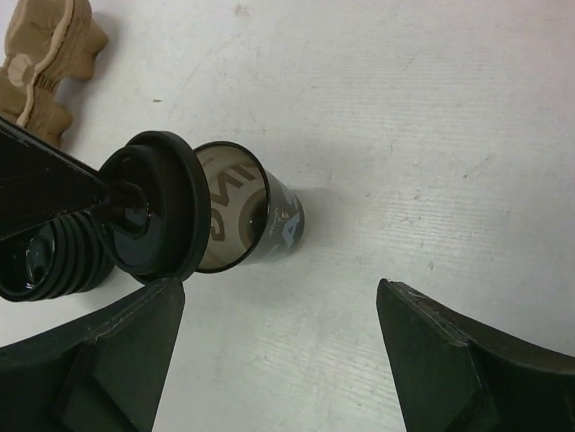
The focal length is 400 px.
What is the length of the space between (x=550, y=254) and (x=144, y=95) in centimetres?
41.0

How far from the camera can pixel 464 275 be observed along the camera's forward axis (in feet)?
0.889

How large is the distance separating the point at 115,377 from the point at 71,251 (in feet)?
1.021

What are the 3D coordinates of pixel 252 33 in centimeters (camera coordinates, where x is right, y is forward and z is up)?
(-3.4, 38.3, 17.8)

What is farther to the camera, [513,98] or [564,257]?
[513,98]

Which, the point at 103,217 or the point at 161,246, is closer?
the point at 161,246

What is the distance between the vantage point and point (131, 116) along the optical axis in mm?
442

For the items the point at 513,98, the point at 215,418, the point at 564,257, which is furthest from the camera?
the point at 215,418

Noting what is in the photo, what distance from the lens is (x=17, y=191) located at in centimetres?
18.9

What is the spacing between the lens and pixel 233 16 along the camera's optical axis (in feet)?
1.303

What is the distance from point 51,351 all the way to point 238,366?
28.5cm

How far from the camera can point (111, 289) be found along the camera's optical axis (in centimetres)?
41.6

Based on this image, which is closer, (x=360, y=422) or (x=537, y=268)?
(x=537, y=268)

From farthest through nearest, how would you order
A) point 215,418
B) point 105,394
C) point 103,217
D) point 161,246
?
point 215,418 → point 103,217 → point 161,246 → point 105,394

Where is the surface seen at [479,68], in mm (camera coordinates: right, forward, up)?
(139, 287, 107)

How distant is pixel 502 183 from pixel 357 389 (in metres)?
0.179

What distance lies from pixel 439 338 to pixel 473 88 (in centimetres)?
25.1

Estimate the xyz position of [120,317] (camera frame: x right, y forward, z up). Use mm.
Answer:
(-41, 96, -25)

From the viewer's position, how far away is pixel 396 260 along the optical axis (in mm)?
292

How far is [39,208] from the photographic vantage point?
200mm

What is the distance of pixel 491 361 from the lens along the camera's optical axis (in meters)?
0.070

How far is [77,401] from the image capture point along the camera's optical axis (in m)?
0.073

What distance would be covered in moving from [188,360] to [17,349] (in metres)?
0.309
